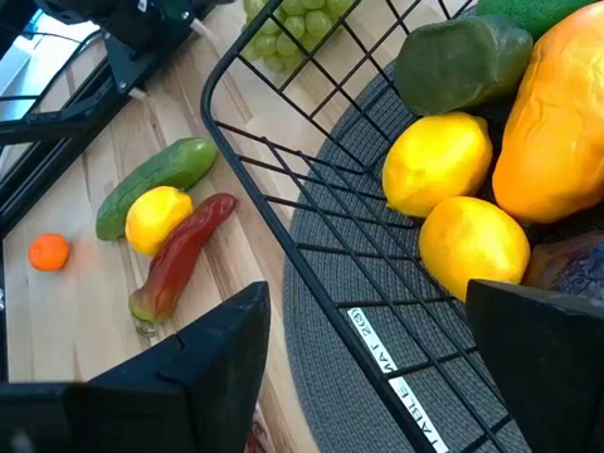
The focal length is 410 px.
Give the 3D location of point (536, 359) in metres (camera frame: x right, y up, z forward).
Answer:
(0.044, -0.025, 0.072)

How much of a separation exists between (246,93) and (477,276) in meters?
0.28

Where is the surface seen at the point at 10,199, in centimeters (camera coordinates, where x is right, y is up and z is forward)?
(-38.8, 3.6, 57.2)

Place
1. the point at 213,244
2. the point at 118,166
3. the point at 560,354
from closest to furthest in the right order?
the point at 560,354 < the point at 213,244 < the point at 118,166

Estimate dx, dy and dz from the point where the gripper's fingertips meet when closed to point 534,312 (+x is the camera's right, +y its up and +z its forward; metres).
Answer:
(0.025, 0.002, -0.034)

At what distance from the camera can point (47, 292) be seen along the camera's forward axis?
0.49m

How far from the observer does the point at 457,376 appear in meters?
0.22

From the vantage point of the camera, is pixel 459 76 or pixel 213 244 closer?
pixel 459 76

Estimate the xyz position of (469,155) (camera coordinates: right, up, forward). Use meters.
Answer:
(0.090, 0.038, 0.211)

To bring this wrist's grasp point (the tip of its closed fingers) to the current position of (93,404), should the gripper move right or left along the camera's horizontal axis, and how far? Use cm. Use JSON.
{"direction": "left", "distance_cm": 4.0}

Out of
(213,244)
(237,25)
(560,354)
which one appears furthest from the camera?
(237,25)

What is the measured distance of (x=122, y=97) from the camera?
0.49m

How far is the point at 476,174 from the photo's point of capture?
215mm

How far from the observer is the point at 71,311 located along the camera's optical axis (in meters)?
0.45

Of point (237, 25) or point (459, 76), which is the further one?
point (237, 25)

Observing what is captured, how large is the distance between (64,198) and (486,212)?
50.8 cm

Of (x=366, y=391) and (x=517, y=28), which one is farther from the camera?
(x=366, y=391)

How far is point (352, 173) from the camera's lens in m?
0.29

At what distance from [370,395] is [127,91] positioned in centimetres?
41.2

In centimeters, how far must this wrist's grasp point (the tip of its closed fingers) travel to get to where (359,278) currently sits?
16.4

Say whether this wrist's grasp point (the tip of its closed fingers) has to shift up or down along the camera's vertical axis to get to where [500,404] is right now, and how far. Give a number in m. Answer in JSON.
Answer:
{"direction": "down", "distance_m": 0.075}

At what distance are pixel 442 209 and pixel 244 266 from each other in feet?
0.58

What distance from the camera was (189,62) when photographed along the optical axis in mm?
450

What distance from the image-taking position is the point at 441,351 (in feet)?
0.75

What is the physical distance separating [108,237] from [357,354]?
1.214 ft

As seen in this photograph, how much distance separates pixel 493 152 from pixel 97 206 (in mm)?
424

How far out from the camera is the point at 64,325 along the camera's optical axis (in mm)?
453
